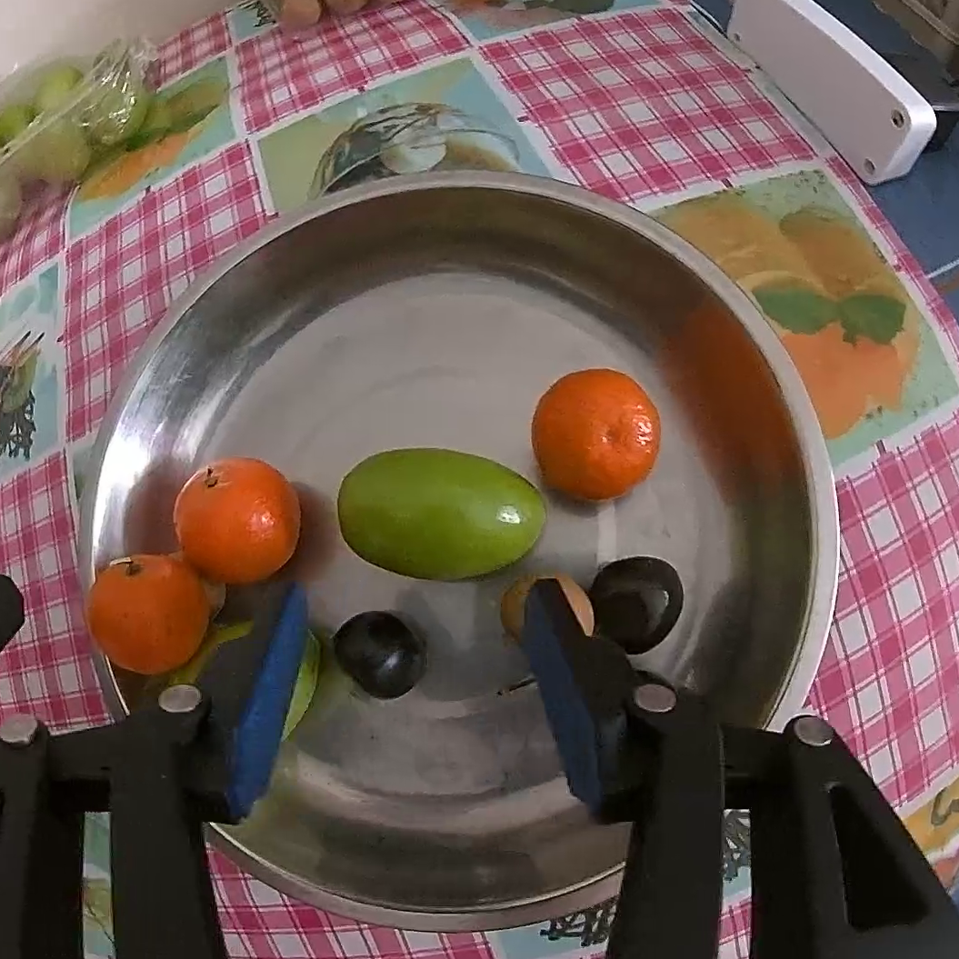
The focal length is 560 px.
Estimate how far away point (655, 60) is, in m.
0.205
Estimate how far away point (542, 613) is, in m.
0.102
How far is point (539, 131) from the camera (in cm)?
20.8
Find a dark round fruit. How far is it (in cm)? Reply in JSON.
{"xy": [638, 590], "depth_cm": 13.9}
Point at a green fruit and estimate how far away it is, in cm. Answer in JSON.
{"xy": [421, 513], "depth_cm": 14.5}
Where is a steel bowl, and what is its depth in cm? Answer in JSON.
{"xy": [405, 311], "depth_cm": 19.5}
